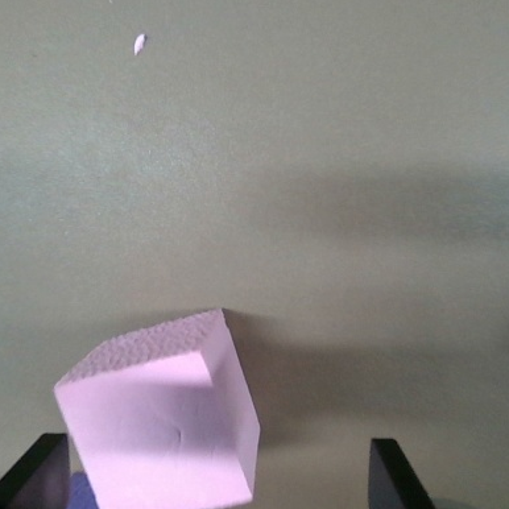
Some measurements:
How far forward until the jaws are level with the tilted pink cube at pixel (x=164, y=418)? 0.023 m
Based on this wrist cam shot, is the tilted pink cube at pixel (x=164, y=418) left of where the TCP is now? Yep
